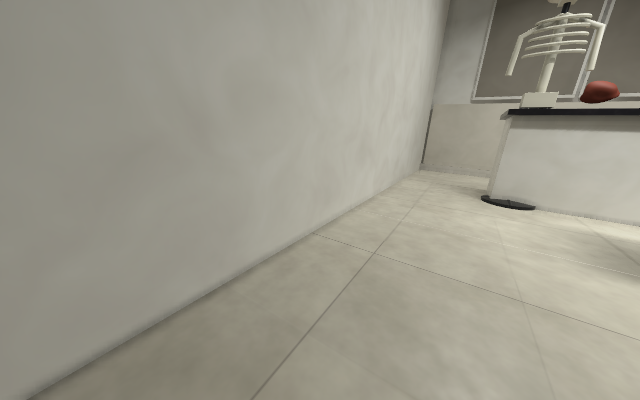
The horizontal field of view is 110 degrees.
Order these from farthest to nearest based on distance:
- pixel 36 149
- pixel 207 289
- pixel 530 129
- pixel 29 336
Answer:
pixel 530 129
pixel 207 289
pixel 29 336
pixel 36 149

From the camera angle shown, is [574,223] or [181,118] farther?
[574,223]

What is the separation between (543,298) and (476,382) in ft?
1.960

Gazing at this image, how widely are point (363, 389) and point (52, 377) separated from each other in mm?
723

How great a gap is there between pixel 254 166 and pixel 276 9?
1.930 ft

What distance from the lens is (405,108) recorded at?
265.5 cm

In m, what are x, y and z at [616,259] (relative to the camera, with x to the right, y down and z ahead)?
(1.647, 0.330, 1.247)

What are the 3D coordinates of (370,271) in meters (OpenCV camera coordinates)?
(0.228, 0.323, 1.015)

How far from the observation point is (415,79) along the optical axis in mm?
2783

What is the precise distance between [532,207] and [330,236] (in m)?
2.040

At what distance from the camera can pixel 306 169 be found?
120.2cm

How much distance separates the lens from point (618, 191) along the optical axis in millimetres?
1820

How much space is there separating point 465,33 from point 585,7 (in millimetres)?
1328

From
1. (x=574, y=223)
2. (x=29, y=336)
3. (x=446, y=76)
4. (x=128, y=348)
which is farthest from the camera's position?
(x=446, y=76)

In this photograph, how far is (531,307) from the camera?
0.846 meters

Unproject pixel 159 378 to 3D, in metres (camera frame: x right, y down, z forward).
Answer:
(-0.388, 0.432, 0.543)

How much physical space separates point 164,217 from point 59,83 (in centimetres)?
35.5

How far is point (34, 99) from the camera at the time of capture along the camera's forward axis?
16.54 inches

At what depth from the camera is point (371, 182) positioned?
2.144 meters

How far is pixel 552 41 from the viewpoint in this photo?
1867mm

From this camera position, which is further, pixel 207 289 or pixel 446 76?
pixel 446 76

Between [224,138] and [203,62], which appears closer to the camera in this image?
[203,62]

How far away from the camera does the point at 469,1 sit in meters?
3.556
